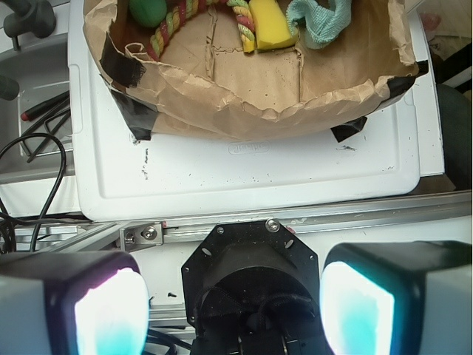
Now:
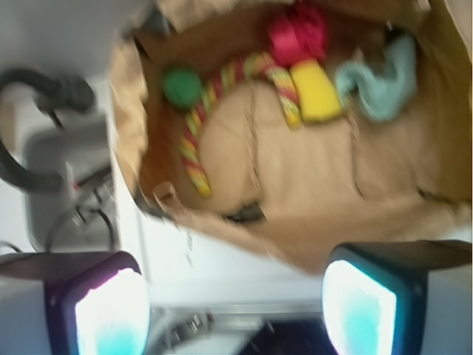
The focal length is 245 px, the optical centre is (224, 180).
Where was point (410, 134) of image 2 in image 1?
[345, 65]
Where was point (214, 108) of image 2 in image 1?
[176, 31]
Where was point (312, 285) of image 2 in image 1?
[256, 196]
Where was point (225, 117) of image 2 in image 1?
[187, 39]
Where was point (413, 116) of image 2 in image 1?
[348, 50]
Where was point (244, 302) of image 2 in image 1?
[195, 214]
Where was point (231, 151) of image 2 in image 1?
[191, 71]
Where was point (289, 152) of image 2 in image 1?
[243, 76]
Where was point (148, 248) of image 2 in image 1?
[103, 164]
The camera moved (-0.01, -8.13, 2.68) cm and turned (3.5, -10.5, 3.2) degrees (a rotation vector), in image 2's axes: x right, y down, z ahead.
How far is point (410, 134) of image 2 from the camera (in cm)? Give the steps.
Same point in image 1: (345, 65)
Lens distortion: too large to triangulate
Estimated depth ≈ 22.7 cm
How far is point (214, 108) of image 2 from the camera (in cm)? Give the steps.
Same point in image 1: (176, 31)
Lens distortion: too large to triangulate
Estimated depth ≈ 28.5 cm
